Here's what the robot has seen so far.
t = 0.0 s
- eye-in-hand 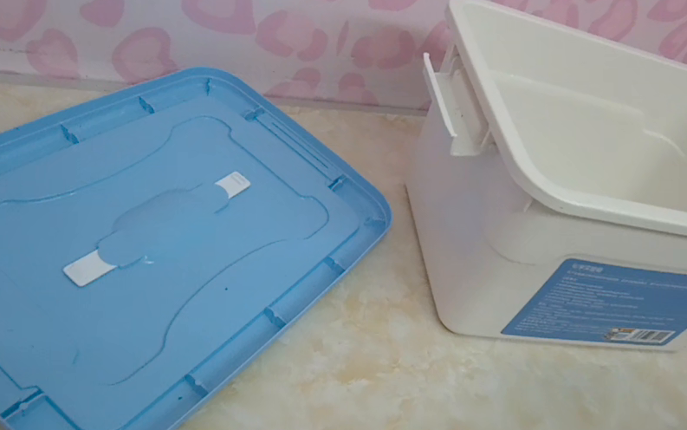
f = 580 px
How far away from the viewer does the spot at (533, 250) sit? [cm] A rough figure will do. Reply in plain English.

The photo places the spot at (533, 250) at a depth of 39 centimeters.

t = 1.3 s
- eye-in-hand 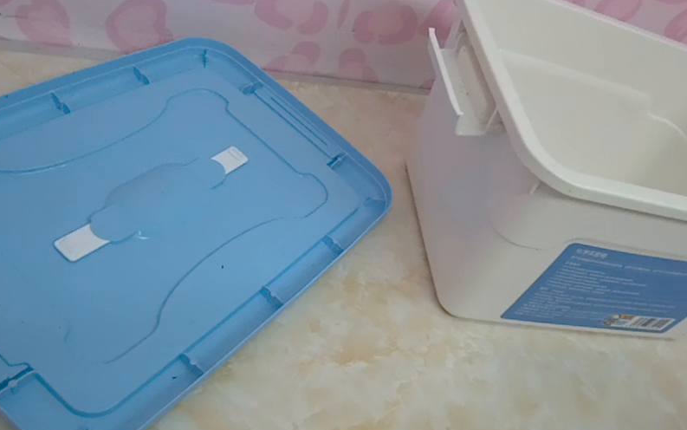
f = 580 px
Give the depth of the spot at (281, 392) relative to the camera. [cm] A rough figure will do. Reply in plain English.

The camera is separated from the spot at (281, 392) by 38 centimeters.

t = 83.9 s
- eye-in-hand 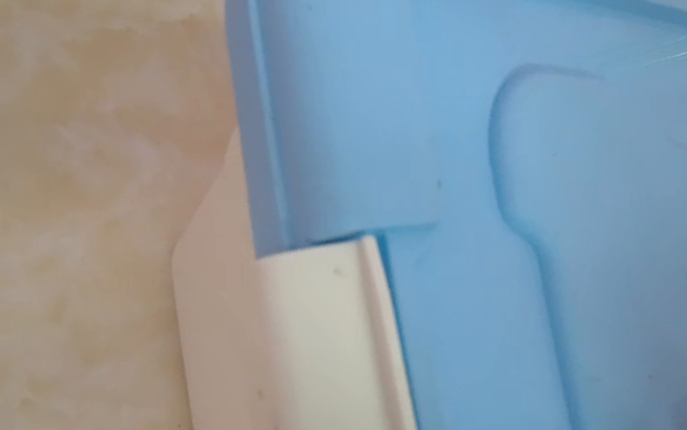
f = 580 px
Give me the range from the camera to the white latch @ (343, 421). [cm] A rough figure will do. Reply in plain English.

The z-distance from the camera to the white latch @ (343, 421) is 8 centimeters.

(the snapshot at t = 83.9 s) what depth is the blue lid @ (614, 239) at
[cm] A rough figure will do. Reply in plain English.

The blue lid @ (614, 239) appears at a camera distance of 13 centimeters.

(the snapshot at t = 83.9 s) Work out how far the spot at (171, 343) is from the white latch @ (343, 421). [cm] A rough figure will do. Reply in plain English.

The spot at (171, 343) and the white latch @ (343, 421) sit about 18 centimeters from each other.

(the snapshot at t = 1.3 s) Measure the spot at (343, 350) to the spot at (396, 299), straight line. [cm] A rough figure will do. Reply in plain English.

In the real scene, the spot at (343, 350) and the spot at (396, 299) are separated by 7 centimeters, point to point.

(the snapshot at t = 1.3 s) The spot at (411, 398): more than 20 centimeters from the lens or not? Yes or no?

Yes.

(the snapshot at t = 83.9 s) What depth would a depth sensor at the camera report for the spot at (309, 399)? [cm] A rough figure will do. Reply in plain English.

From the lens, the spot at (309, 399) is about 8 centimeters away.

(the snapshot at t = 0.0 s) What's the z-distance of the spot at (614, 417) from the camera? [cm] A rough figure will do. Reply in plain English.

The spot at (614, 417) lies at roughly 47 centimeters from the camera.

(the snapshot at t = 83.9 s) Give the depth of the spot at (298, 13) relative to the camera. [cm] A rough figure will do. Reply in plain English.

Relative to the camera, the spot at (298, 13) sits at a depth of 10 centimeters.

